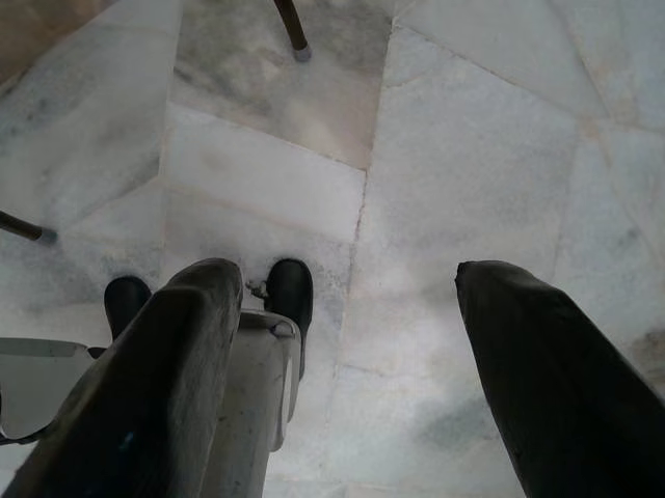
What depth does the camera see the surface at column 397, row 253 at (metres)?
0.643
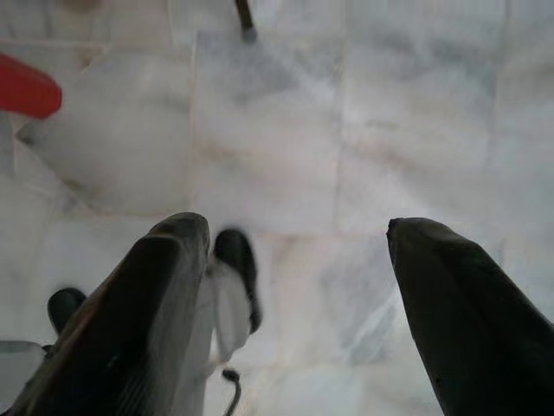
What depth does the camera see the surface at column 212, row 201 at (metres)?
0.629
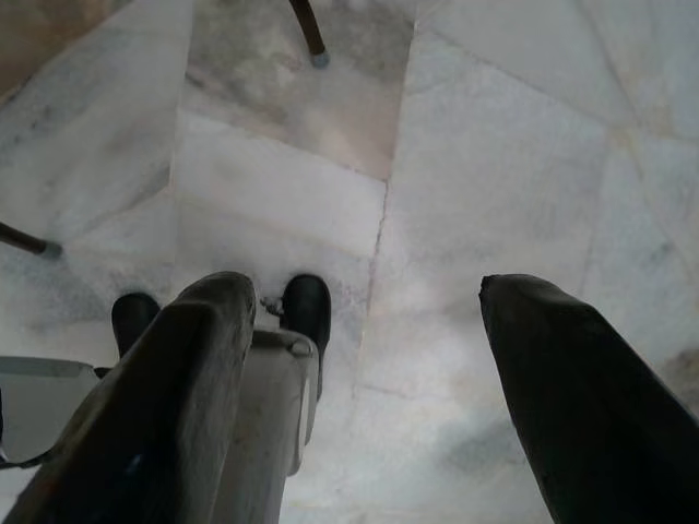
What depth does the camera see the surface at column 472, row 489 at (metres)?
0.662
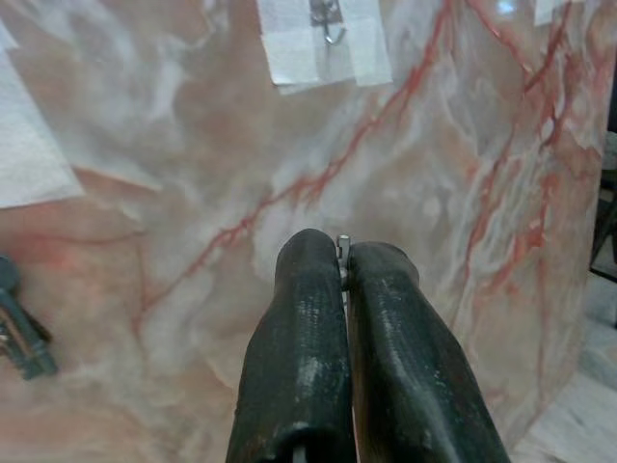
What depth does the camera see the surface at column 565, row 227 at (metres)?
0.523
